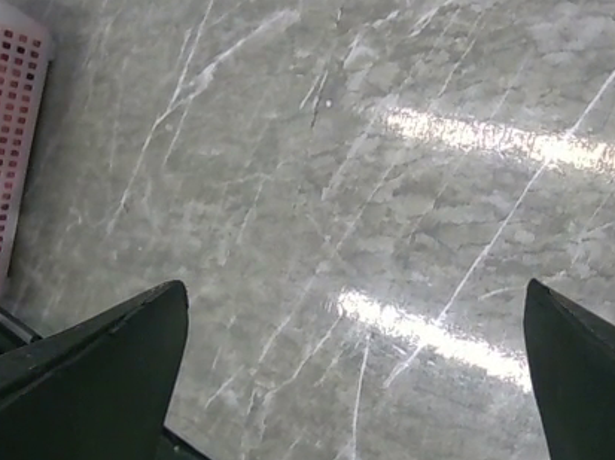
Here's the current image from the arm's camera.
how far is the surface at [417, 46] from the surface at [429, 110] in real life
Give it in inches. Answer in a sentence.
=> The surface at [417, 46] lies at a distance from the surface at [429, 110] of about 1.5 in.
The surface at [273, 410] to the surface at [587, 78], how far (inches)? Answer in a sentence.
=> In the real scene, the surface at [273, 410] and the surface at [587, 78] are separated by 10.6 in, point to point.
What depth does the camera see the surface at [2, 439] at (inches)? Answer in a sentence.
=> The depth at the surface at [2, 439] is 3.2 in.
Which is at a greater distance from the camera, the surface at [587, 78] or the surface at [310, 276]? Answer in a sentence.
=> Between the surface at [587, 78] and the surface at [310, 276], the more distant from the lens is the surface at [310, 276].
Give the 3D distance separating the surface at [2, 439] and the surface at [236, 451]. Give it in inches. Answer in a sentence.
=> The straight-line distance between the surface at [2, 439] and the surface at [236, 451] is 13.4 in.
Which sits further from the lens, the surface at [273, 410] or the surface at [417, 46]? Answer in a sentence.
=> Depth comparison of the surface at [417, 46] and the surface at [273, 410]: the farther is the surface at [273, 410].
